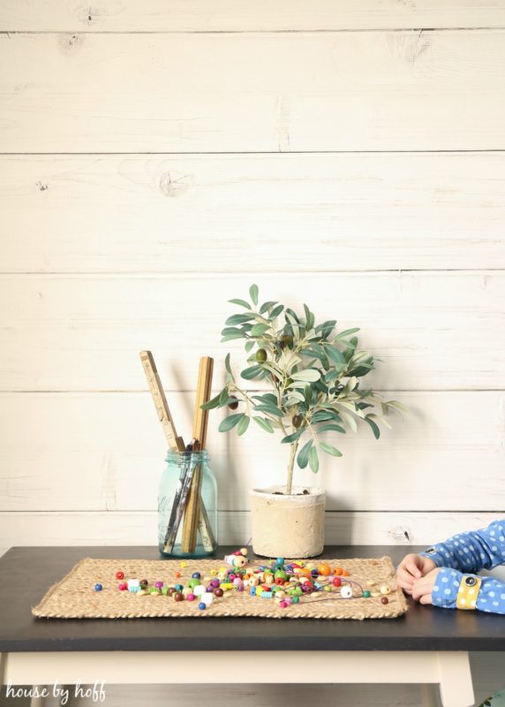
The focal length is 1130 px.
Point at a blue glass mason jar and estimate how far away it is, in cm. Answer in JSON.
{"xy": [174, 493], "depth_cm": 184.1}
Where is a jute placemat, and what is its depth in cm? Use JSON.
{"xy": [230, 604], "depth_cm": 155.0}
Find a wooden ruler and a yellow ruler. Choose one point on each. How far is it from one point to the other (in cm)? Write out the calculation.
Wooden ruler: pixel (201, 439), depth ≈ 187.3 cm
Yellow ruler: pixel (161, 401), depth ≈ 187.0 cm
Gap across the image ≈ 9.2 cm
Depth gap = 187.3 - 187.0 = 0.3 cm
Total distance = sqrt(gap across the image^2 + depth gap^2) = sqrt(9.2^2 + 0.3^2) = 9.2 cm
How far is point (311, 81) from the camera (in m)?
1.971
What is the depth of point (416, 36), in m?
1.973
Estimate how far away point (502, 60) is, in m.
1.971
